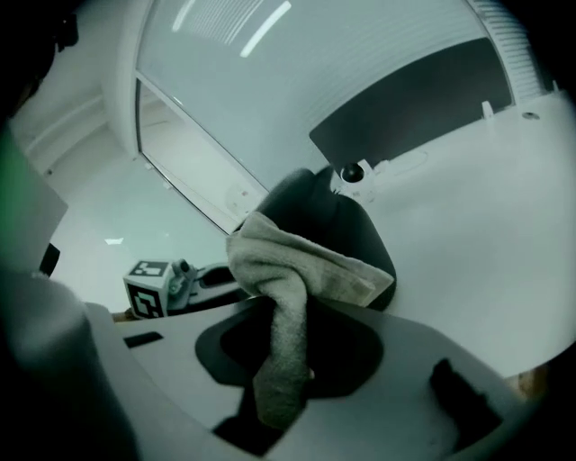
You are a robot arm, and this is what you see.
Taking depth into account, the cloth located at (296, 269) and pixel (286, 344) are 53 mm apart.
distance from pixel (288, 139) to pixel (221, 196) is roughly 1577 mm
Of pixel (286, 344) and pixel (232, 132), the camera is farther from pixel (232, 132).
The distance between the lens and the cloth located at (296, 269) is 94 mm.
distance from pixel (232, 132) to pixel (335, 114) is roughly 499 mm
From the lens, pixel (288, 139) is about 531 mm away.
